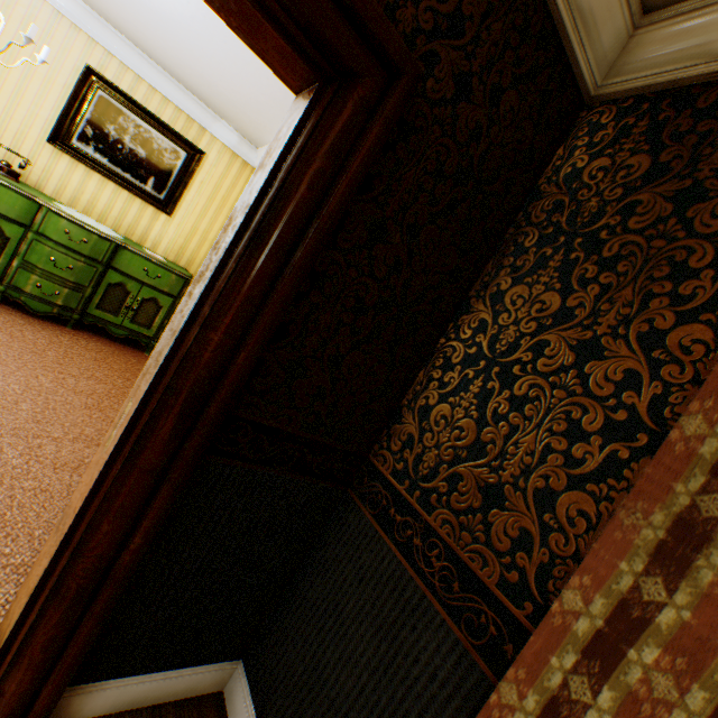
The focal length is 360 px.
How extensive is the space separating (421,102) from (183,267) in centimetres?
495

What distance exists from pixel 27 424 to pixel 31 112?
3.81 m

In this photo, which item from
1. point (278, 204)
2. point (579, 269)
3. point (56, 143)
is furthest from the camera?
point (56, 143)

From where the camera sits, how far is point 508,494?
3.63 ft

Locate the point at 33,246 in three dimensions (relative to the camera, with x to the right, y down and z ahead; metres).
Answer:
(-3.42, -1.18, 3.77)

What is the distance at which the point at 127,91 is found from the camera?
4336mm

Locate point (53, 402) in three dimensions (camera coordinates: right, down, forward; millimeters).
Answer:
(-2417, 341, 2838)

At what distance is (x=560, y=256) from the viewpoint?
4.23 feet

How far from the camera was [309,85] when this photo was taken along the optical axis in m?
1.03

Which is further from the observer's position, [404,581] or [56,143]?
[56,143]

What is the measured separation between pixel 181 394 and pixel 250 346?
24 cm

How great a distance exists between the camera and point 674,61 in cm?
121

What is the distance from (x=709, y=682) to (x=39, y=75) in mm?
6447

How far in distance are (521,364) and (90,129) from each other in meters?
5.57

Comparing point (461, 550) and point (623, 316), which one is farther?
point (461, 550)

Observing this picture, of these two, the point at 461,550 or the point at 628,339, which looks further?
the point at 461,550

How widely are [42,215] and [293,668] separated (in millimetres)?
4669

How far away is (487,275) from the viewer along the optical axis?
1.49 meters

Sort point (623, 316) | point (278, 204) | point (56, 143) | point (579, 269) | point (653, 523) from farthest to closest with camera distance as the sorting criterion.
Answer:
point (56, 143), point (579, 269), point (623, 316), point (278, 204), point (653, 523)

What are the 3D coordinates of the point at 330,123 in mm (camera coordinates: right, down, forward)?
(-78, -642, 980)

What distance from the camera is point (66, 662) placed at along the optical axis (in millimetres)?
1119

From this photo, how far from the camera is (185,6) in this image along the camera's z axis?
9.26 feet

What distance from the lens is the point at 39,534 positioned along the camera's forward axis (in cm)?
183
